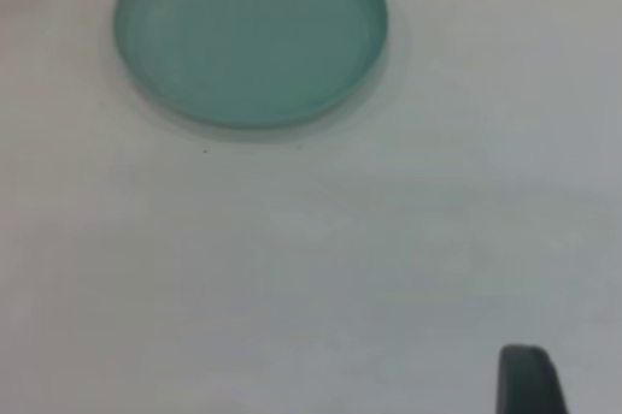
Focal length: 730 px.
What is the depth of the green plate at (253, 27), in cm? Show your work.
Real size: about 20.1 cm
Edges: (115, 25), (386, 25)
Apparent size = 386 - 115 = 271 px
Distance from the camera = focal length * real size / apparent size = 730 * 20.1 / 271 = 54.1 cm
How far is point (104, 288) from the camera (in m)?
0.46
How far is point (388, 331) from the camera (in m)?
0.45
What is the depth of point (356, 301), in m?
0.46
